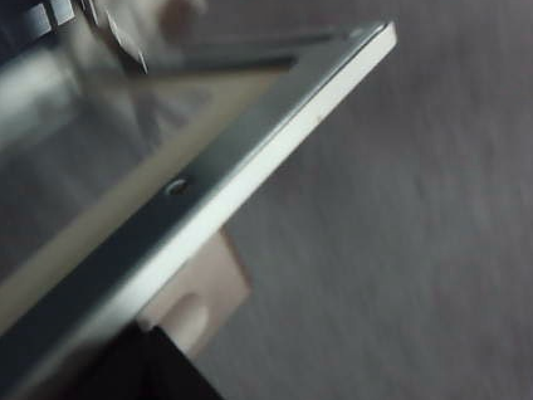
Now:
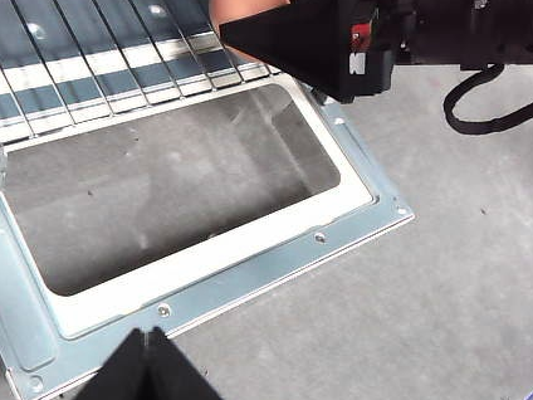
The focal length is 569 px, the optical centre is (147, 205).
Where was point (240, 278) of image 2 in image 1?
out of view
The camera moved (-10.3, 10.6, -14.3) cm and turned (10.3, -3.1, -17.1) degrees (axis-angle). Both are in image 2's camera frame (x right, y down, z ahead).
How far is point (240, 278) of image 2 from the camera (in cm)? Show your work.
Same point in image 1: out of view, so can't triangulate
Depth by eye ≈ 33.1 cm
